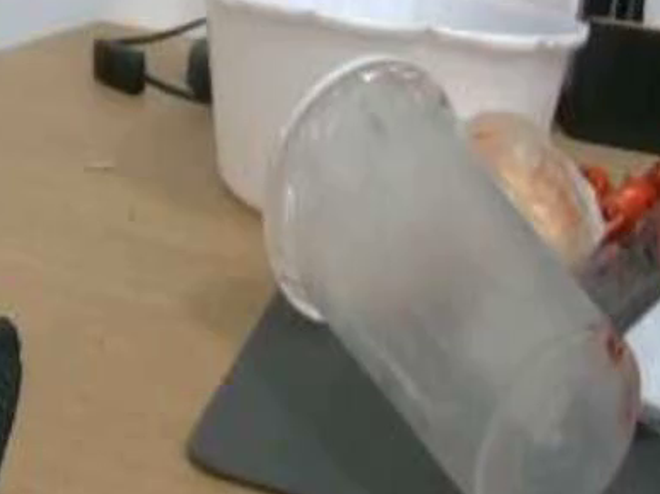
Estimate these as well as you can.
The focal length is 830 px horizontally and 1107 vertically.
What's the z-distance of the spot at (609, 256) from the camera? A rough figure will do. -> 38 centimetres
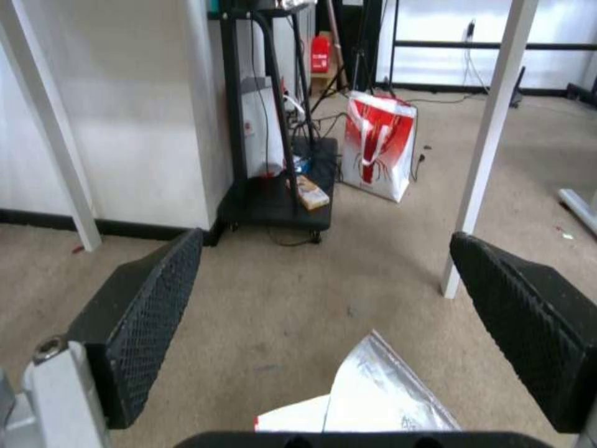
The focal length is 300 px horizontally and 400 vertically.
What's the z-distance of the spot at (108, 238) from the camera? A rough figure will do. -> 112 centimetres
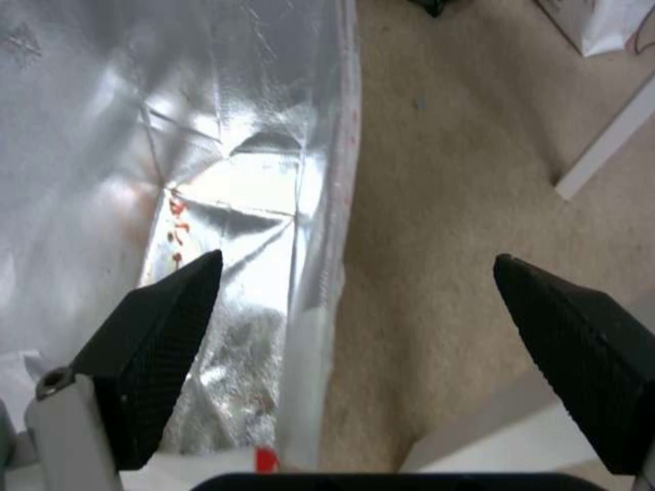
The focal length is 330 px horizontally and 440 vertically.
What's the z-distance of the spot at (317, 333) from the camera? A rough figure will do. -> 16 centimetres
